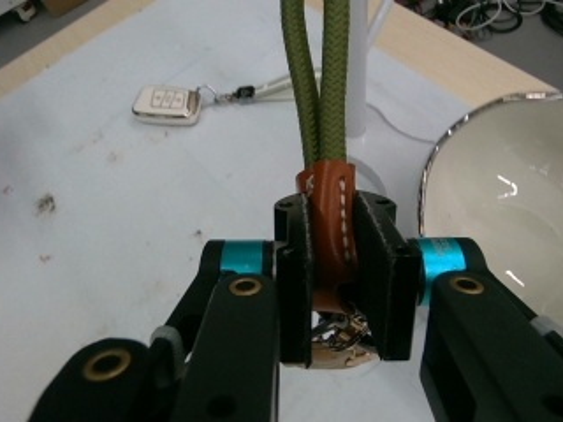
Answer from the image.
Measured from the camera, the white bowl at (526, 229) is 253 mm away.
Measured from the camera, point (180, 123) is 367 mm away.
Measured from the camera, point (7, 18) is 1652 mm away.
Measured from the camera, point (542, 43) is 1140 mm away.
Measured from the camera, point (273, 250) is 86 mm away.
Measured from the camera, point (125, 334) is 288 mm away.
